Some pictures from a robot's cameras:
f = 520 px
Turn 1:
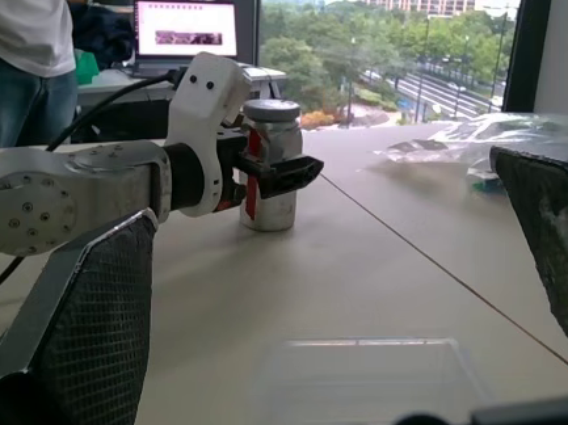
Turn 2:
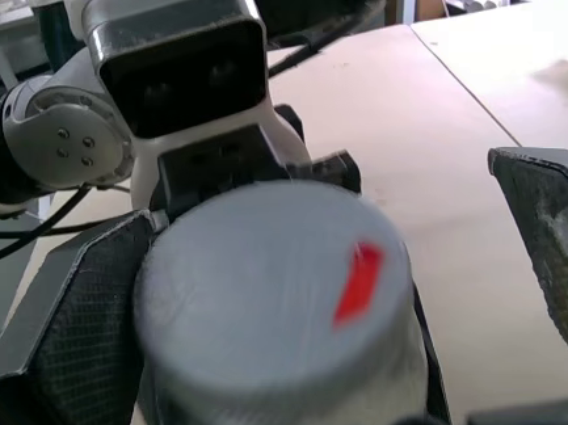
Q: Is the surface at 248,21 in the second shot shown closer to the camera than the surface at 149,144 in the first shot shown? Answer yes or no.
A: Yes.
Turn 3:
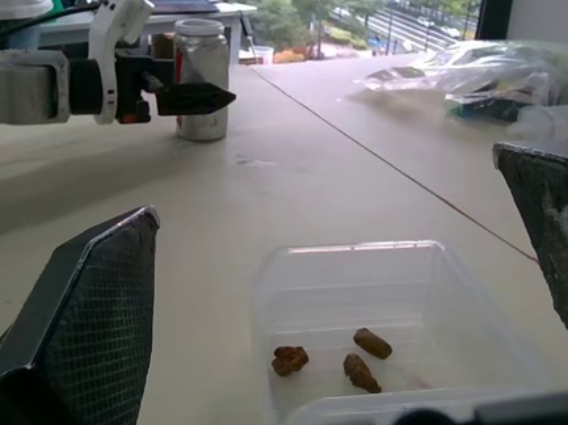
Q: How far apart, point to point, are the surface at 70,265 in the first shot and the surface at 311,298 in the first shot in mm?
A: 318
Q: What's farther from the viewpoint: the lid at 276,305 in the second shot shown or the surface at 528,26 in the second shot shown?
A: surface at 528,26 in the second shot shown
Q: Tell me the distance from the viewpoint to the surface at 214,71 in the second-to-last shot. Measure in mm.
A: 126
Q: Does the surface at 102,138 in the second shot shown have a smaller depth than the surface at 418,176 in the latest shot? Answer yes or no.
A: Yes.
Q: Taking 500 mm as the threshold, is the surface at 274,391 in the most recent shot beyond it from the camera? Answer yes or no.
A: No.
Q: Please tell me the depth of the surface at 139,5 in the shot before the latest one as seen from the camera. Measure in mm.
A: 116
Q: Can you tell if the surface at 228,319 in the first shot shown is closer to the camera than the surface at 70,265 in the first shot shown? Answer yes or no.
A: No.
